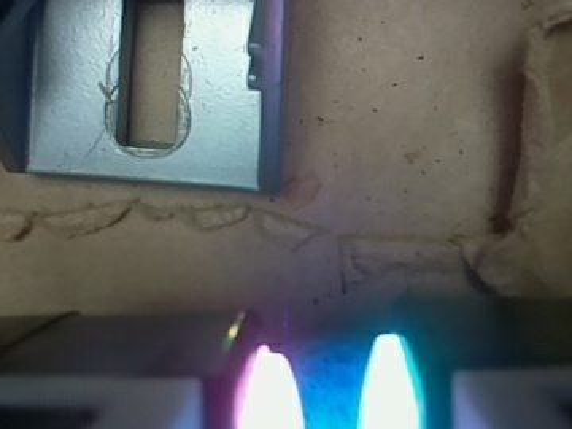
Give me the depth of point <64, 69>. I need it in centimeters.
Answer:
That's 7.9 centimeters.
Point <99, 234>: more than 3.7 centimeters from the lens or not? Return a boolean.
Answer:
true
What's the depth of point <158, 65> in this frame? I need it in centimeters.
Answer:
Point <158, 65> sits about 8.2 centimeters away.
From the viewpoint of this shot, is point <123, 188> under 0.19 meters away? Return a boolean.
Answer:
true
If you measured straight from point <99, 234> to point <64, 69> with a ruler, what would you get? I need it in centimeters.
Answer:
About 2.7 centimeters apart.
